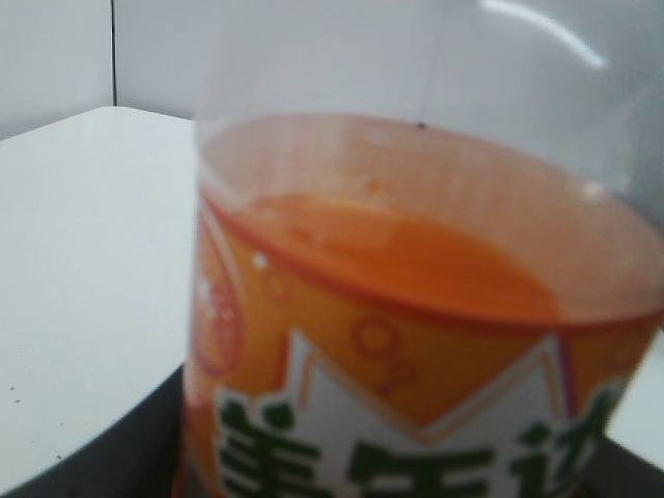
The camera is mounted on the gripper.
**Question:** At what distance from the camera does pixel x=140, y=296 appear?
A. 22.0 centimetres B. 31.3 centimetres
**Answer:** B

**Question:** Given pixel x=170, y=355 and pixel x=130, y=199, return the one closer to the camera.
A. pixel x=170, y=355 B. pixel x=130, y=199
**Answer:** A

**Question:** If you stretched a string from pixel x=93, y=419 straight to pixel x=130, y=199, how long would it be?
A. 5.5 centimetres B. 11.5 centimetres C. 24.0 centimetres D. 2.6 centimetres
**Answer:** C

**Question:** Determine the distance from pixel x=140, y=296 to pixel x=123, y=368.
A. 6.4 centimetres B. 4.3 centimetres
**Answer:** A

